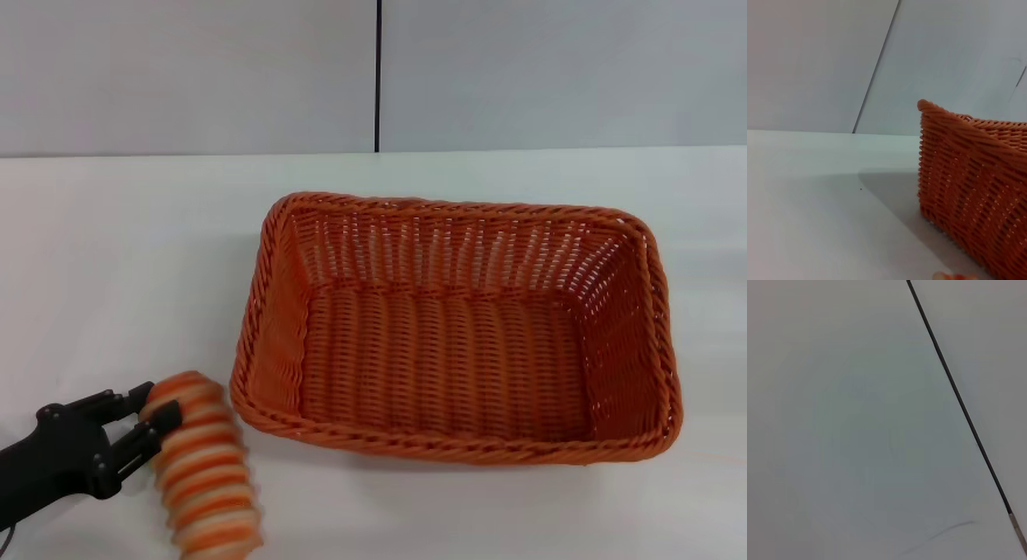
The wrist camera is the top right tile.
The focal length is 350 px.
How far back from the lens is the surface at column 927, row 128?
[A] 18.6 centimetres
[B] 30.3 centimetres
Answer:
[B]
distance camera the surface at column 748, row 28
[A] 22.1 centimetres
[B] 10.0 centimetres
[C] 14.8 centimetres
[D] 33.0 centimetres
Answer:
[D]
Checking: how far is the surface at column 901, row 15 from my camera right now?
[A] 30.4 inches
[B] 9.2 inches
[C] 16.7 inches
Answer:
[C]
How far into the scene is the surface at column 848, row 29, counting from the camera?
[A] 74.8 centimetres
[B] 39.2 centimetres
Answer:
[B]
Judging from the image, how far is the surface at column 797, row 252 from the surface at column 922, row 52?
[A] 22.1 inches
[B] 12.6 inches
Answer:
[B]
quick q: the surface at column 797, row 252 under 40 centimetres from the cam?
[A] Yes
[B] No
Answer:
[A]
